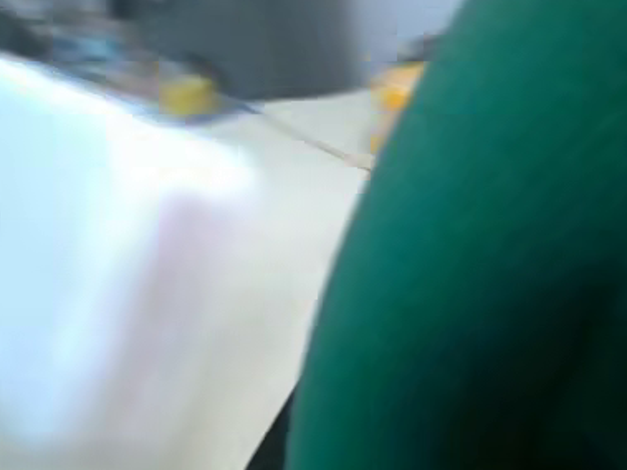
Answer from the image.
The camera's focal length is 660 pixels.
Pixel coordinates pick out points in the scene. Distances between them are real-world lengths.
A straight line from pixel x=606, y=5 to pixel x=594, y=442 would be 4 cm long.
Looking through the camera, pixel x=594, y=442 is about 5 cm away.
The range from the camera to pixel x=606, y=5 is 4 cm.
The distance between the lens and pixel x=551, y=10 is 5 cm.
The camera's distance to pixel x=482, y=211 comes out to 5 cm.
